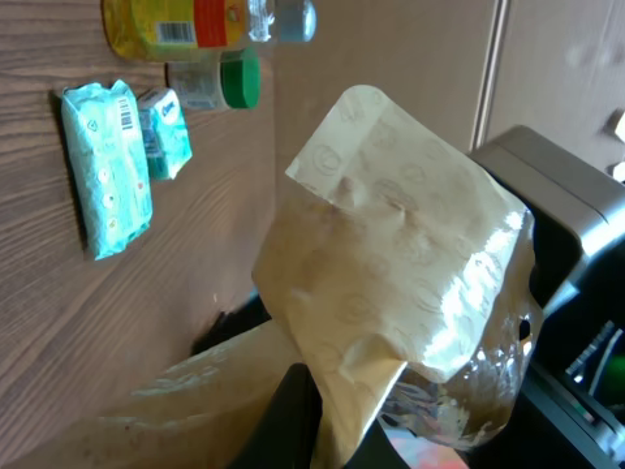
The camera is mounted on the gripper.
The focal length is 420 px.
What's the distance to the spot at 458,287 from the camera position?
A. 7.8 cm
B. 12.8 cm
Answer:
A
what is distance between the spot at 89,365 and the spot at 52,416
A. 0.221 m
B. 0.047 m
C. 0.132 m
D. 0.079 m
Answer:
B
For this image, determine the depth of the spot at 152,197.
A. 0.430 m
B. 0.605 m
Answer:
A
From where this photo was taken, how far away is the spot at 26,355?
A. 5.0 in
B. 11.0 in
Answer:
B
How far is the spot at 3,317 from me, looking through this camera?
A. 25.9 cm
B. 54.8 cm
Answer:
A
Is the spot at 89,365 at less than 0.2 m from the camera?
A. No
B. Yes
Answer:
A
